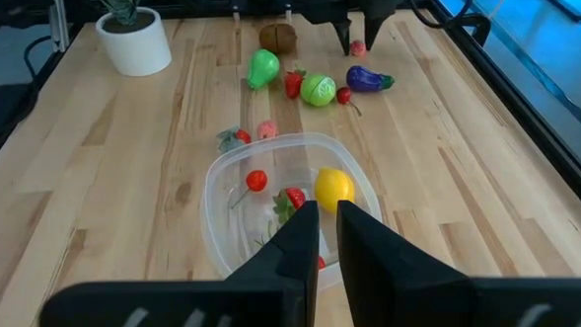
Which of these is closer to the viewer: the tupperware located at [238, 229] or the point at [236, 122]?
The tupperware located at [238, 229]
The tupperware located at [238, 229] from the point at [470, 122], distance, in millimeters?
378 mm
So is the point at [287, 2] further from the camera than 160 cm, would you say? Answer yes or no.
No
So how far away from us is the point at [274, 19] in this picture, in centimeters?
69.6 cm
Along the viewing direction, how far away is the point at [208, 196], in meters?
0.381 m
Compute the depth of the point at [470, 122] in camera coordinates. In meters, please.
0.477 m
